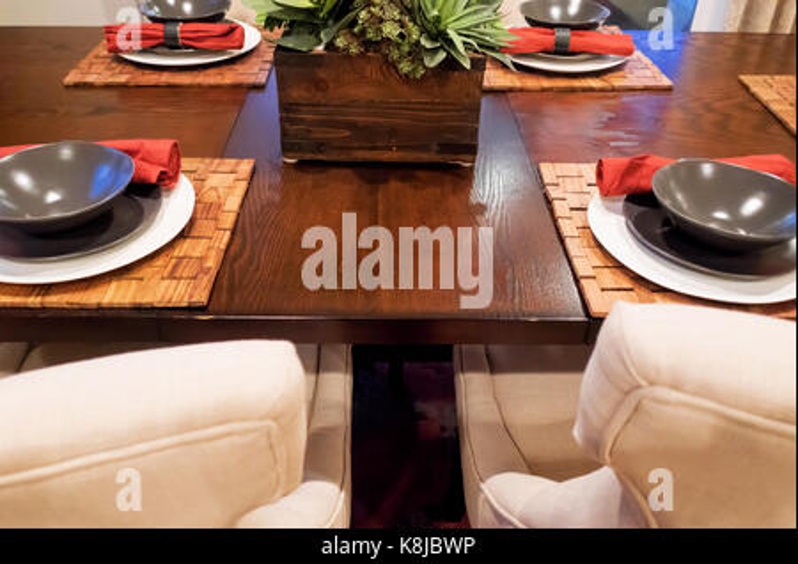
Can u tell how long the woven bamboo placemat located at <176, 77> is Answer: 0.42 m
How far do you reckon the white dinner plate located at <195, 55> is from the woven bamboo placemat located at <176, 77>? Answer: 0.09 m
Whats the length of the red cloth napkin located at <187, 36> Answer: 0.29 m
how big is the white dinner plate located at <195, 55> lengthwise Answer: 0.30 m
